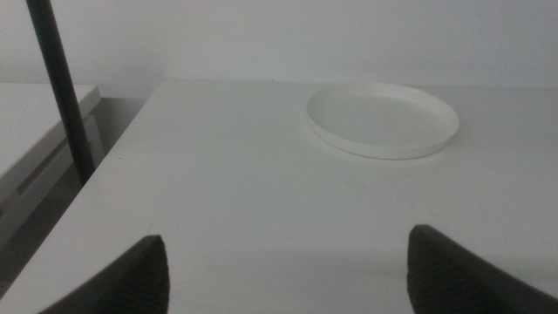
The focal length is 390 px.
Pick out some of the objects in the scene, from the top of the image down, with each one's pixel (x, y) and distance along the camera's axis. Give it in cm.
- black metal pole: [41, 11]; 33.3 cm
- white round tray: [377, 120]; 51.1 cm

